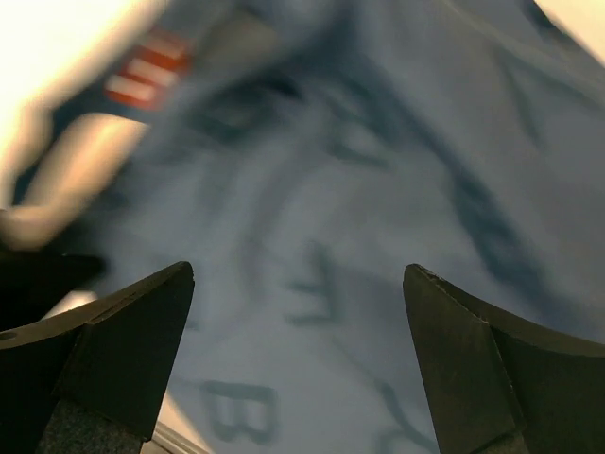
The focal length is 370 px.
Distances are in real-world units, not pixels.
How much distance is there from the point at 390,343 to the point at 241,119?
17.6 cm

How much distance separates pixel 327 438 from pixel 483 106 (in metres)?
0.22

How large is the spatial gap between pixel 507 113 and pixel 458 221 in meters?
0.06

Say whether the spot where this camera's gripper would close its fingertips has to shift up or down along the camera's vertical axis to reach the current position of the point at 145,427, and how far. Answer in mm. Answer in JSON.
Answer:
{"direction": "down", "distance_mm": 40}

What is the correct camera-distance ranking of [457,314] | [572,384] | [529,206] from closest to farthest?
[572,384] < [457,314] < [529,206]

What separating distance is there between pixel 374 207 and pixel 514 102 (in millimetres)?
94

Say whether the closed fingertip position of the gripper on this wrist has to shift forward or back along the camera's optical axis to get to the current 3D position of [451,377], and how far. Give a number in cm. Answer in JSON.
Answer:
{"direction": "back", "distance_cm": 5.1}

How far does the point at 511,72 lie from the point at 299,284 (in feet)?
0.57

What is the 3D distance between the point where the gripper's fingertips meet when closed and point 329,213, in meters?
0.09

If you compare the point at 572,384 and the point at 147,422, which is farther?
the point at 147,422

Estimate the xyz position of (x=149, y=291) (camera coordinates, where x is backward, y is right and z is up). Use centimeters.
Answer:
(-11.0, -4.8, -2.0)

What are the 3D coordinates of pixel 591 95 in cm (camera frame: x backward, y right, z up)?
(-18.7, 14.3, 6.6)

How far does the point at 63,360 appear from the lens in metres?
0.07

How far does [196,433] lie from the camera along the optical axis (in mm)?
269

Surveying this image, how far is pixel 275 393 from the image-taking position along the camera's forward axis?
24.8cm

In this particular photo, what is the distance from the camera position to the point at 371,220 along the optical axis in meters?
0.23

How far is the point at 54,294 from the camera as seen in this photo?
0.25 metres

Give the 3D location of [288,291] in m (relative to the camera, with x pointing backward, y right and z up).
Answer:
(-0.244, -0.015, -0.044)

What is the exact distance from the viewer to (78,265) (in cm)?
25.9

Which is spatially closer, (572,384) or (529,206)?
(572,384)

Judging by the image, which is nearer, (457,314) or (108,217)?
(457,314)

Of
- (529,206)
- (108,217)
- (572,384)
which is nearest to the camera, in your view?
(572,384)

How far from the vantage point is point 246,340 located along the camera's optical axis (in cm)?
25.4

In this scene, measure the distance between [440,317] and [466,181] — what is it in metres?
0.12

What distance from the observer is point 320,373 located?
238mm

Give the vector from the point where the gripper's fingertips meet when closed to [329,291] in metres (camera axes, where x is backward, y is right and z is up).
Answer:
(-0.087, 0.018, -0.024)

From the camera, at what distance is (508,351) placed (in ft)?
0.23
